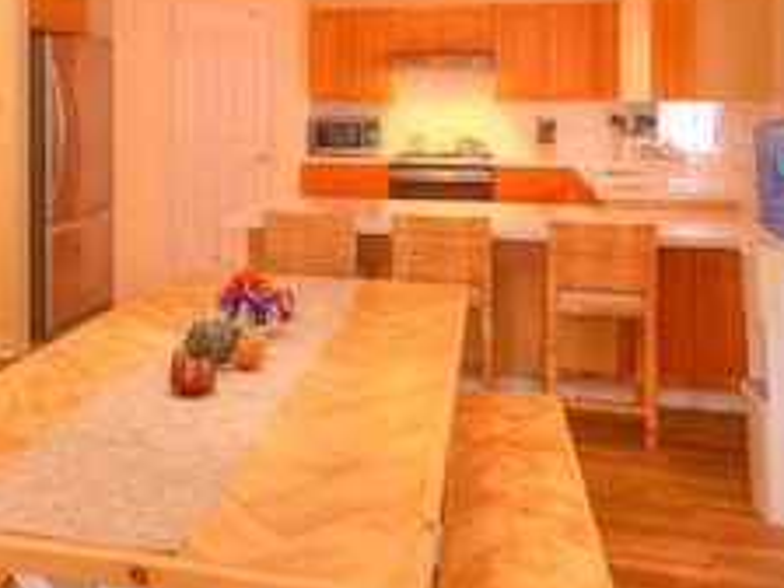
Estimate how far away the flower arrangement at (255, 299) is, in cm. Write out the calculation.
Opposite edges: (216, 302), (295, 302)
True span ≈ 21.0 cm
Span in pixels = 295 - 216 = 79 px
Focal length ≈ 990 px
Depth = focal length × true span / span in pixels = 990 × 21.0 / 79 = 263.2 cm
